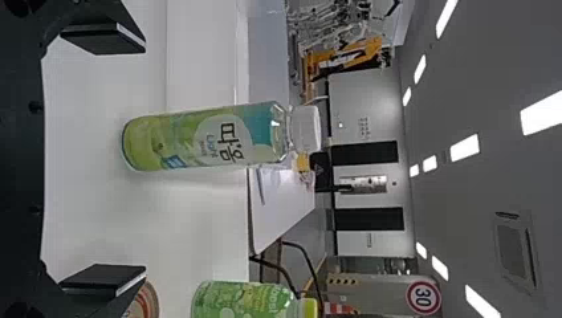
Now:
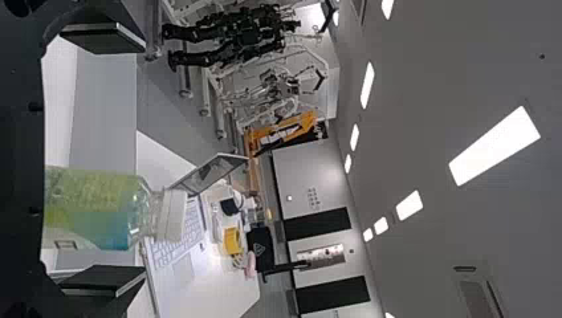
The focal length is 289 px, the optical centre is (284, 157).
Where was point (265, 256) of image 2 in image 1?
[323, 176]
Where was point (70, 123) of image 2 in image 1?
[248, 81]
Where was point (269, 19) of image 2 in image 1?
out of view
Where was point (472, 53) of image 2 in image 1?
out of view
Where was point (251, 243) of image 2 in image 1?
[312, 163]
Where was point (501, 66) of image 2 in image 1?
out of view
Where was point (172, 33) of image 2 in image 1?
out of view
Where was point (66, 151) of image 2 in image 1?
[247, 99]
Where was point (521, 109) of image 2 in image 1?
out of view
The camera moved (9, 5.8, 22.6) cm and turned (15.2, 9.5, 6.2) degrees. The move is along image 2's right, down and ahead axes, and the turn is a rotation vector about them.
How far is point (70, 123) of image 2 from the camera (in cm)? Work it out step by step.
Match in image 1: (248, 81)
Lens distortion: small
With the camera's turn undone = (248, 81) rotated by (-15.2, -9.5, -6.2) degrees = (196, 165)
Disparity in x = 196 − 70 = 126 px
Pixels from centre = 196 − 284 = -88 px
Depth = (focal length × move right − pixels from centre × move ahead) ÷ disparity = (289 × 9 − (-88) × 22.6) ÷ 126 = (2601 − (-1988.8)) ÷ 126 = 4589.8 ÷ 126 = 36.4 cm
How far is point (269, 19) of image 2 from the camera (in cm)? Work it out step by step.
Match in image 1: out of view, so can't triangulate
Depth by eye ≈ 270.4 cm
